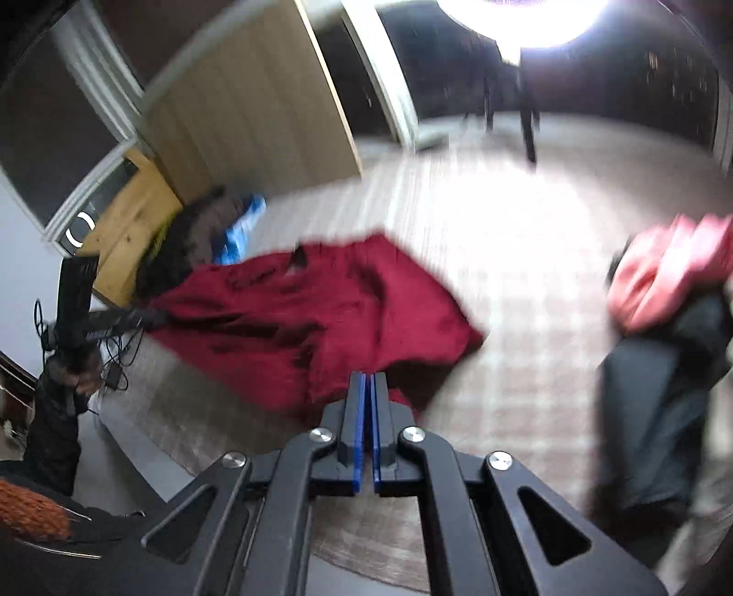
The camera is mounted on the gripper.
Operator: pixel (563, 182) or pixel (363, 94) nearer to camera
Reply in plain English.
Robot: Of pixel (363, 94) and pixel (563, 182), the one nearer the lens is pixel (563, 182).
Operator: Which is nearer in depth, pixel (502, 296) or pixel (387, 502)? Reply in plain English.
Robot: Measured from the camera, the closer of pixel (502, 296) and pixel (387, 502) is pixel (387, 502).
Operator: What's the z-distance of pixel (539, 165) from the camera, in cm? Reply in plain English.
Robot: The scene depth at pixel (539, 165) is 36.2 cm.
